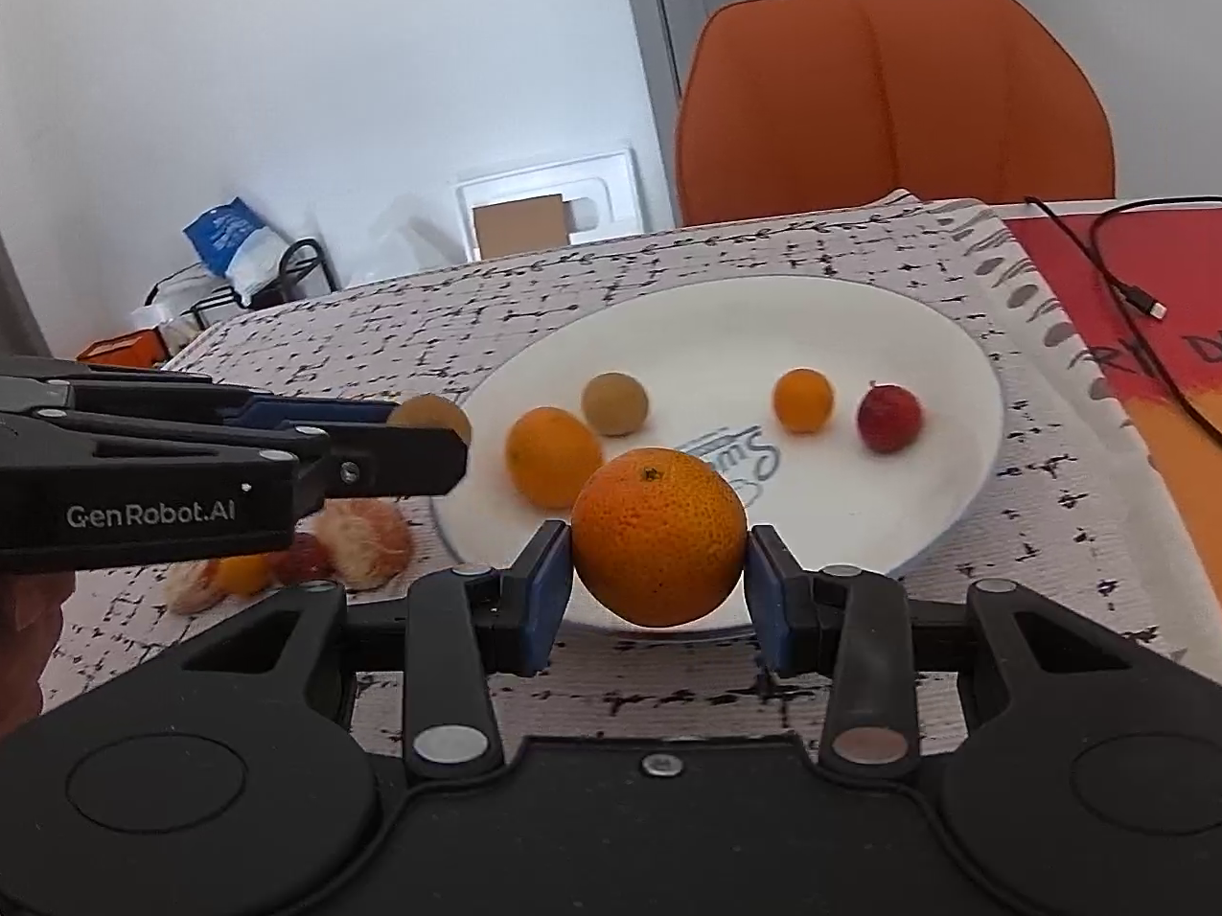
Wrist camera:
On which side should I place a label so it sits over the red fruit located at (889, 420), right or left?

Right

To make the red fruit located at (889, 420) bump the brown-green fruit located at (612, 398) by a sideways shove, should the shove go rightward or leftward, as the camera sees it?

Leftward

